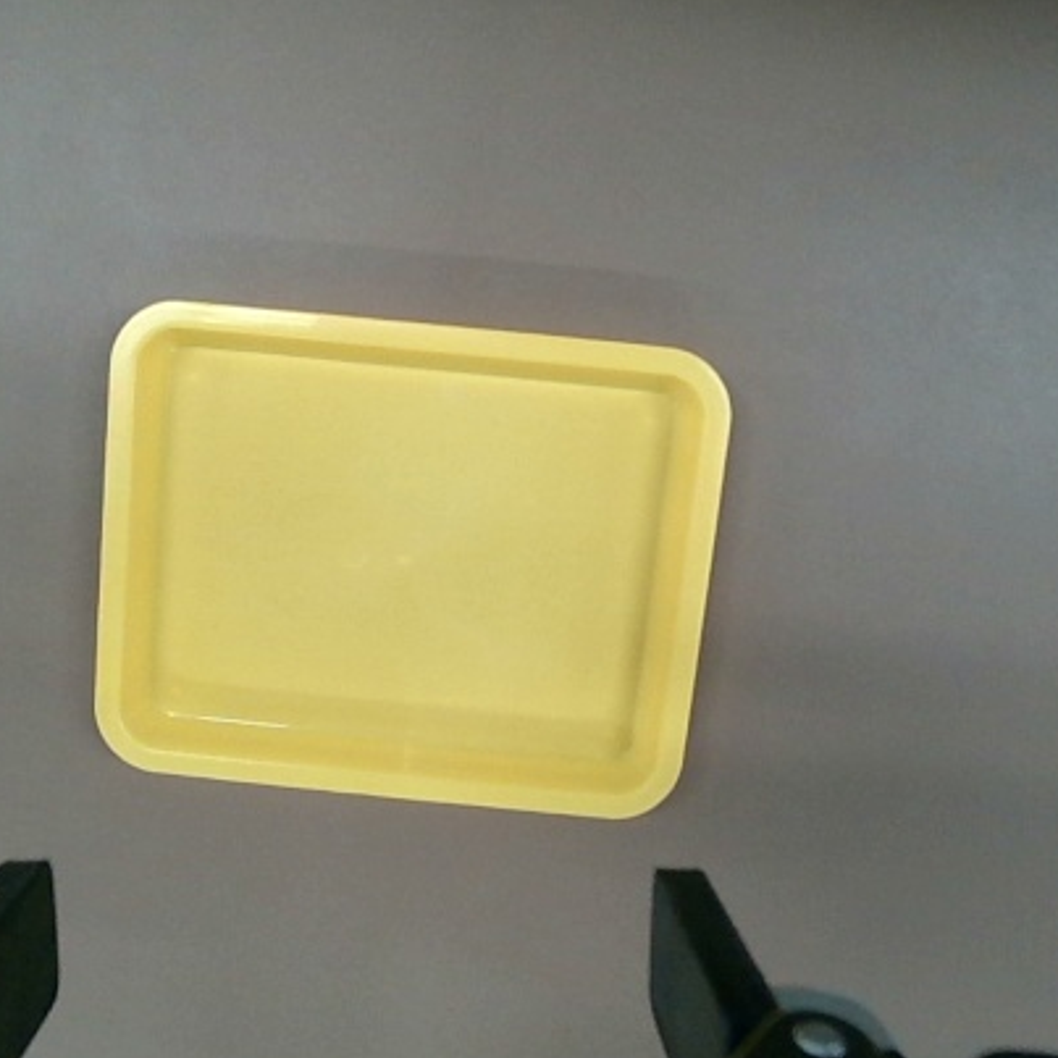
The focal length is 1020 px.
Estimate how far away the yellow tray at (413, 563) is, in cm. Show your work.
Real span ≈ 33.7 cm
Opposite edges: (101, 532), (707, 589)
Span in pixels = √((707 − 101)² + (589 − 532)²) = 609 px
Distance = focal length × real span / span in pixels = 1020 × 33.7 / 609 = 56.4 cm
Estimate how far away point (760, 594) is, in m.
0.582
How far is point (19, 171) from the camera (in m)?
0.560
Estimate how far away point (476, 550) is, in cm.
58.3
